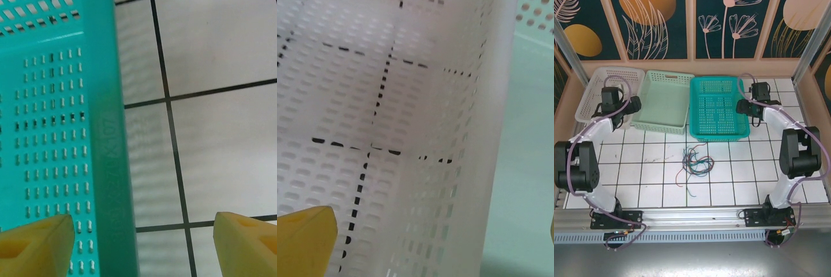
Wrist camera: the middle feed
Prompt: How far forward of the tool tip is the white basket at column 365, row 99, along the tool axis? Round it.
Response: 15 cm

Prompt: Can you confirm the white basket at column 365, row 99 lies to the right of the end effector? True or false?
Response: false

